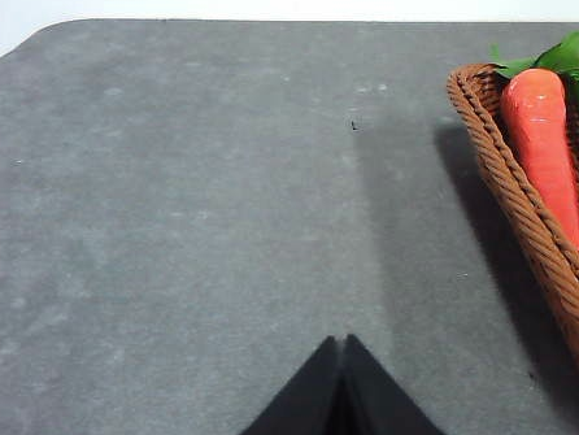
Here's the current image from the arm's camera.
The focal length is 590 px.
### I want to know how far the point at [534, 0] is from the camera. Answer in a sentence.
The point at [534, 0] is at a depth of 0.670 m.

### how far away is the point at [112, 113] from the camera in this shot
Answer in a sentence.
The distance from the camera to the point at [112, 113] is 0.504 m.

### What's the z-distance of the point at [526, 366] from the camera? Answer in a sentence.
Looking through the camera, the point at [526, 366] is about 0.264 m away.

